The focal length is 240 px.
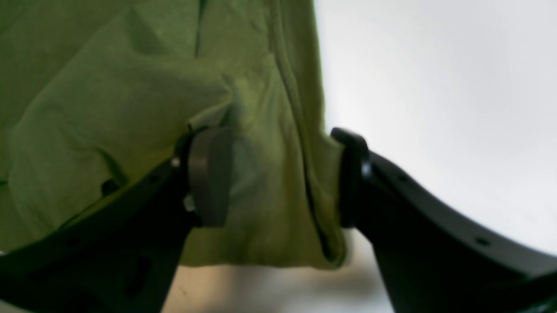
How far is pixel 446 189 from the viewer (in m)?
0.115

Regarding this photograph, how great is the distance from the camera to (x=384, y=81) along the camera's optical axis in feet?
0.406

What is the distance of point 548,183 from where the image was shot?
10.5 centimetres

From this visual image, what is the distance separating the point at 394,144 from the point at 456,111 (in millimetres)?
33

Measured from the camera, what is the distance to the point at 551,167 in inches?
4.13

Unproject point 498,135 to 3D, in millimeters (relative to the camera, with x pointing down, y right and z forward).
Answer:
(-10, 103, 111)

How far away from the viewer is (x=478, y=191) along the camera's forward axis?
0.367ft

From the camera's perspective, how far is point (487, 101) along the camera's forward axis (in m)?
0.112

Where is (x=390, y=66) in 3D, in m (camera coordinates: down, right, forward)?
(-0.047, 0.058, 0.123)

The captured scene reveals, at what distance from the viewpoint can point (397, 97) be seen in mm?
122

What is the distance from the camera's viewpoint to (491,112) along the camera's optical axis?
112 mm

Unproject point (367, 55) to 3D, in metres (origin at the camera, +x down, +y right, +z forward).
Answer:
(-0.054, 0.047, 0.126)

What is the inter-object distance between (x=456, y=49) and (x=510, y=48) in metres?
0.023

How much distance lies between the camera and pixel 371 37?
4.96 inches

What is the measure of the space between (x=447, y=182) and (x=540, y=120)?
48mm

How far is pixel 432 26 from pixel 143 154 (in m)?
0.166

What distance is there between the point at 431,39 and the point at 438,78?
2.0cm

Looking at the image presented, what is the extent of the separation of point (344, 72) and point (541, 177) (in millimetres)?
102
